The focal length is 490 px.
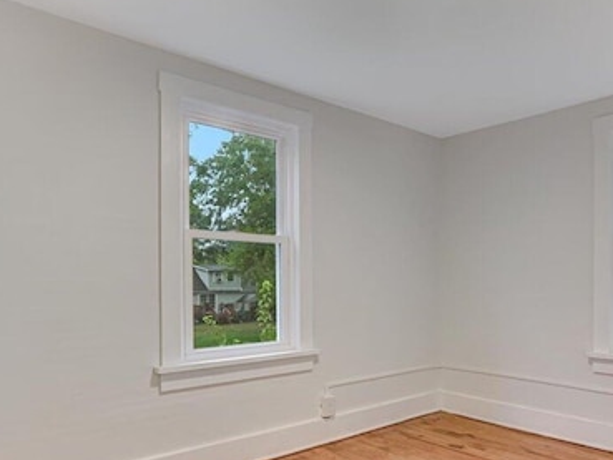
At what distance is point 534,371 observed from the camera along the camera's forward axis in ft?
11.3

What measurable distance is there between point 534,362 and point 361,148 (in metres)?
2.10

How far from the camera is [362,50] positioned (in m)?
2.79

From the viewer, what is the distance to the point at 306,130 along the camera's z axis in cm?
350

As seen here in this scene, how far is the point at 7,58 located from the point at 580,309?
3604 millimetres

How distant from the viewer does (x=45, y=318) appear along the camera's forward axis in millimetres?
2494

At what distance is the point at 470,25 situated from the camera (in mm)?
2450

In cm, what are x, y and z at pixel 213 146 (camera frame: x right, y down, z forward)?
(-55, -50, 322)

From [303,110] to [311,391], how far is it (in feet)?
6.36

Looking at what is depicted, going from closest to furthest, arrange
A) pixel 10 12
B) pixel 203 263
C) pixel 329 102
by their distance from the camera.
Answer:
1. pixel 10 12
2. pixel 203 263
3. pixel 329 102

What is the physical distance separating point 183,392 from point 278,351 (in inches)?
27.3

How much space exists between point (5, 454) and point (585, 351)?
3.40 meters

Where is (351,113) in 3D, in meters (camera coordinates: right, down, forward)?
(0.36, -0.87, 3.79)

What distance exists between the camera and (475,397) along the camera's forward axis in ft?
12.5

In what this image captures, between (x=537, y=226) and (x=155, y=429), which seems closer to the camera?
(x=155, y=429)

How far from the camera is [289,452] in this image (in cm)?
315

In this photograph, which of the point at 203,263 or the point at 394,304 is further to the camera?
the point at 394,304

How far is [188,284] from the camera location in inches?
117

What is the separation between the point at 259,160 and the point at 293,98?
479mm

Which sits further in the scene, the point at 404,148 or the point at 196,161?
the point at 404,148

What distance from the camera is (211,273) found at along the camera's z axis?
10.2 feet

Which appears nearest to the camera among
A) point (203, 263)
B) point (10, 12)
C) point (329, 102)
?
point (10, 12)

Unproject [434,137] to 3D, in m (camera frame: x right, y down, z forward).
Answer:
(1.16, -0.82, 4.36)
